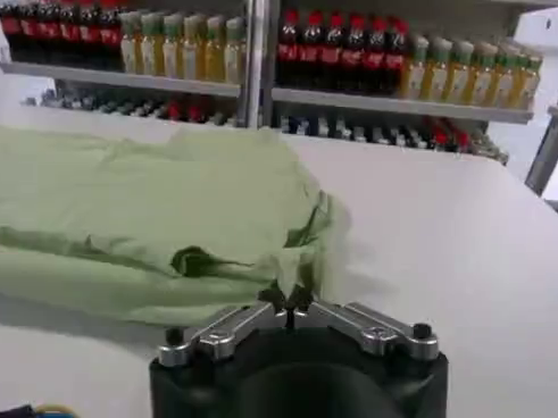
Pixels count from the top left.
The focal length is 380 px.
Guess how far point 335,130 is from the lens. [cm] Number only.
143.1
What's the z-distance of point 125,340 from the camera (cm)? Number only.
24.6
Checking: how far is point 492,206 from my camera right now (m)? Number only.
0.479
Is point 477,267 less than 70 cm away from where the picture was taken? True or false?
true
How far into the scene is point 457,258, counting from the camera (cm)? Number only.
36.9
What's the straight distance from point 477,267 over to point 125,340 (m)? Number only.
0.315
